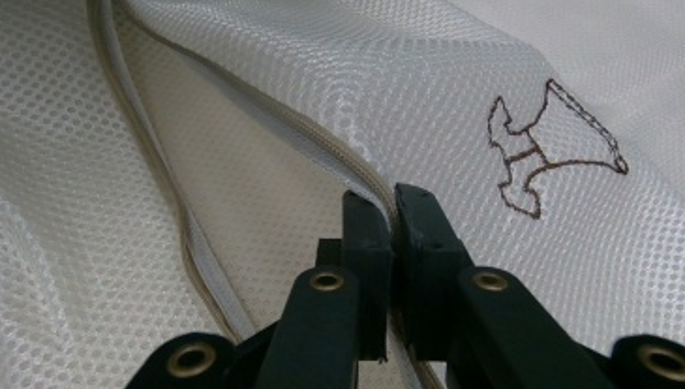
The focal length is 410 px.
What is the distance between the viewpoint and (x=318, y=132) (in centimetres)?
12.4

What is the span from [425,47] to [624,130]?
134 millimetres

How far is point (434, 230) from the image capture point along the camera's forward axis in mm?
83

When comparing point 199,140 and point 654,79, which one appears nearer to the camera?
point 199,140

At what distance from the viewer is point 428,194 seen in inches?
4.02

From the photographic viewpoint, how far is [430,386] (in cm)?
8.7

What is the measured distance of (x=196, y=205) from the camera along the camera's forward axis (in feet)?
0.551

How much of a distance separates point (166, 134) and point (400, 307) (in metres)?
0.141

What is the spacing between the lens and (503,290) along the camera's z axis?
68 mm

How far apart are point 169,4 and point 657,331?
0.255m

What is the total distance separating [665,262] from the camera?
0.166 meters

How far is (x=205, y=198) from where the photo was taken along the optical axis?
171 millimetres

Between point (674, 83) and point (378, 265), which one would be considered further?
point (674, 83)

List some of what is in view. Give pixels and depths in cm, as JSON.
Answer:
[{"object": "brown embroidered motif", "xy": [545, 155], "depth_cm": 16.4}]

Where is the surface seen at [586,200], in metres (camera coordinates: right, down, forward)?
(0.099, 0.002, 0.164)

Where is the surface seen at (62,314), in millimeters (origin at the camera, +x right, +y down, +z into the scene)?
(-93, 40, 137)

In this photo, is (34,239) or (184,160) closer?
(34,239)

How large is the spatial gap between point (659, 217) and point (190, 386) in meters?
0.195
